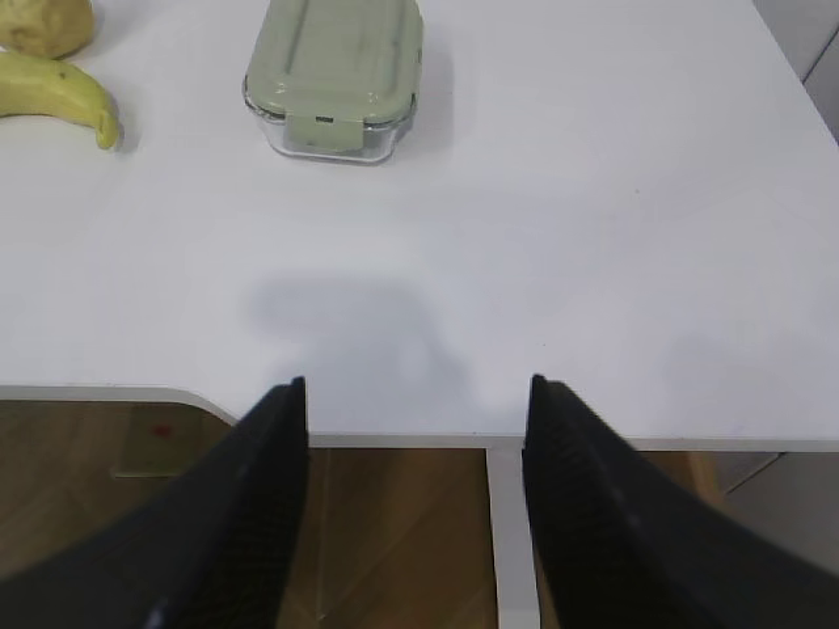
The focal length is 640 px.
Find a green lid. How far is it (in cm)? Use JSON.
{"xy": [333, 68], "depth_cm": 39.2}
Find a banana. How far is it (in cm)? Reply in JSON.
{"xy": [36, 85], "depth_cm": 41.0}
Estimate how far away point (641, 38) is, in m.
0.542
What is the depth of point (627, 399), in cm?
34.5
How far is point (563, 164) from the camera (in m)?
0.447
